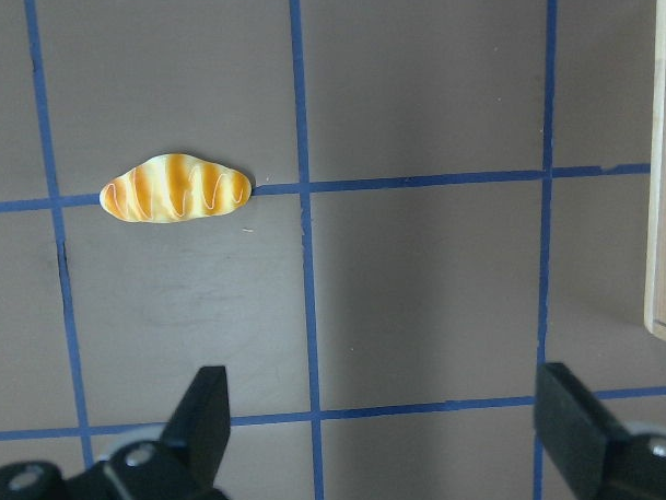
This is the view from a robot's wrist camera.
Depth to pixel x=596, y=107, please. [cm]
Somewhere near 47.3 centimeters.
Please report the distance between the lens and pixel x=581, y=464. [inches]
Looks like 4.3 inches.
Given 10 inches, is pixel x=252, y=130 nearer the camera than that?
No
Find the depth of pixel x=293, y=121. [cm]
Its depth is about 46.9 centimeters.
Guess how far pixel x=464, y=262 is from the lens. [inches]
Looks like 19.6 inches.
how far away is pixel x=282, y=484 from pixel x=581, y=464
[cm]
46.4 centimeters or so.
